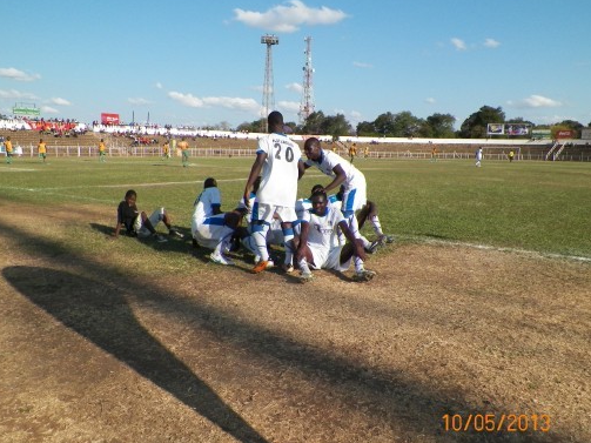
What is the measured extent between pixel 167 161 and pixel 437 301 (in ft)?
110

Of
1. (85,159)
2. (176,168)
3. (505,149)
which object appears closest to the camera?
(176,168)

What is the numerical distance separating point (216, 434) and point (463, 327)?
2472mm

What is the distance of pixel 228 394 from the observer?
9.31 feet

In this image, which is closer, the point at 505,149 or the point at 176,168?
the point at 176,168

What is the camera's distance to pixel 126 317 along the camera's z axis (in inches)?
161

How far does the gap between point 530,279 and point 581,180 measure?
71.7 ft

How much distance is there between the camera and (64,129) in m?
57.1

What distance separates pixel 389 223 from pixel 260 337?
606 centimetres

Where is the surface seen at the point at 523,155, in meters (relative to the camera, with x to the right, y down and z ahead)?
(39.05, -11.23, 77.19)

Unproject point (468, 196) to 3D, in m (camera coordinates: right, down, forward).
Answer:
(5.62, -0.80, 14.63)

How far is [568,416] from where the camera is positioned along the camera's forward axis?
104 inches

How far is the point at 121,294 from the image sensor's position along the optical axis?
186 inches

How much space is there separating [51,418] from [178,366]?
864 millimetres

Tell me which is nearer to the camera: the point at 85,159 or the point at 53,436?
the point at 53,436

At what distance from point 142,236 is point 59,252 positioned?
148cm

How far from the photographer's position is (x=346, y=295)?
4.82m

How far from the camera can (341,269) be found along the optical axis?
5801 millimetres

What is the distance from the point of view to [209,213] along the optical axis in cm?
659

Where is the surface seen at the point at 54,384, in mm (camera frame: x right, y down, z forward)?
(-1580, 1072, 2904)

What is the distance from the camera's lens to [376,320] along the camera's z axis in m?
4.10

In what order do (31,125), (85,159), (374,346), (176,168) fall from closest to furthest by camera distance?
(374,346) → (176,168) → (85,159) → (31,125)
